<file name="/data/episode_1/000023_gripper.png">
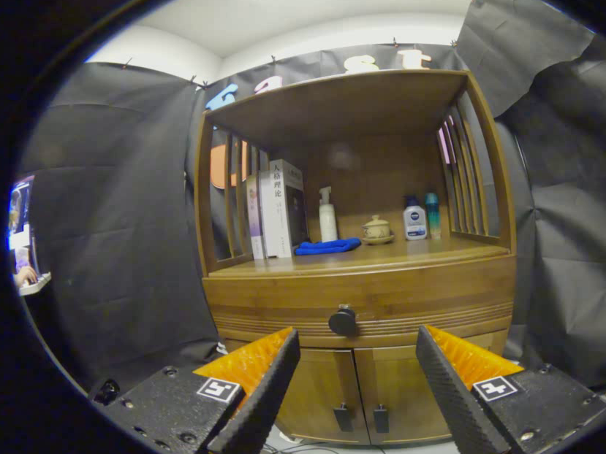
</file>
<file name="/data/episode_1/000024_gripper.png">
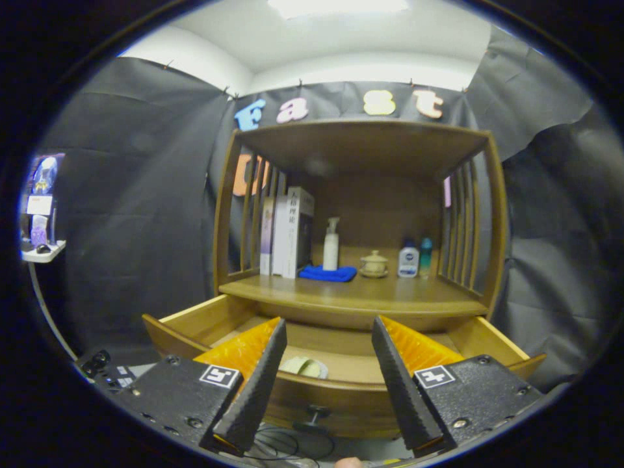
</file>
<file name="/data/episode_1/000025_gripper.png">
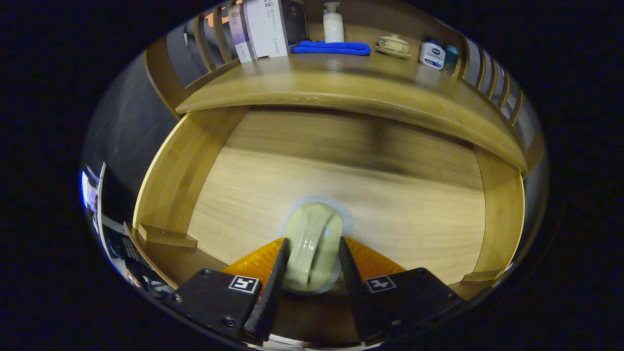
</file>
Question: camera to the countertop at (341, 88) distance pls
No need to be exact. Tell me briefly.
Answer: Looks like 0.11 m.

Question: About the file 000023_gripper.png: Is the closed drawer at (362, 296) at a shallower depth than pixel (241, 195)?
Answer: Yes

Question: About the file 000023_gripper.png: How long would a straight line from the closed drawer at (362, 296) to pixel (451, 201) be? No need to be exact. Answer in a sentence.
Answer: The distance is about 0.43 m.

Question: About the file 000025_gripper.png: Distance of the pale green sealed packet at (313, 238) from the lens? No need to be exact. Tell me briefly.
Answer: Maybe 0.12 m.

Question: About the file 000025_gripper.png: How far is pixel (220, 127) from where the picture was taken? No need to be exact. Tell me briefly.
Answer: Approximately 0.21 m.

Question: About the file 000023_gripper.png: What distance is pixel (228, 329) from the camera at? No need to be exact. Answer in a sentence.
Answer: Pixel (228, 329) sits about 0.40 m away.

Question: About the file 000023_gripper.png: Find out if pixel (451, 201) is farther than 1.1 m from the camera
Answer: No

